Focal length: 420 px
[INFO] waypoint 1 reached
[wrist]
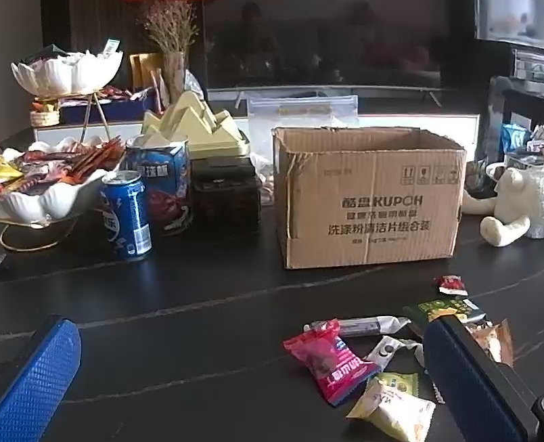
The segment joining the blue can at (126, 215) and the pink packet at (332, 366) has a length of 325 mm.
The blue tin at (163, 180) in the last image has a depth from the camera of 578 mm.
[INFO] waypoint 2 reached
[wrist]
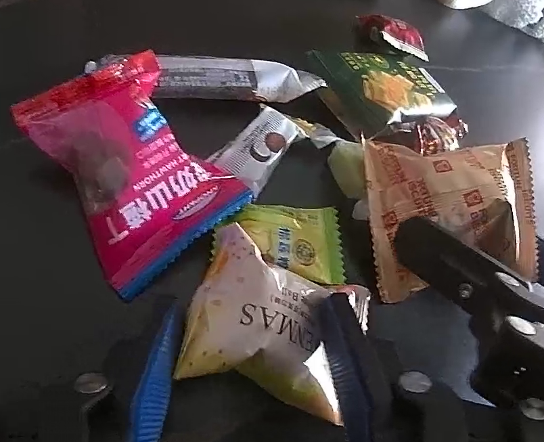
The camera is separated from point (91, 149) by 123 mm.
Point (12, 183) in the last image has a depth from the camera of 131 mm.
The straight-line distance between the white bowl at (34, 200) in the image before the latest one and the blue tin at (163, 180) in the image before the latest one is 186 mm.
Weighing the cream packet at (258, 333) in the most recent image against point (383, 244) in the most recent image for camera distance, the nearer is the cream packet at (258, 333) in the most recent image.
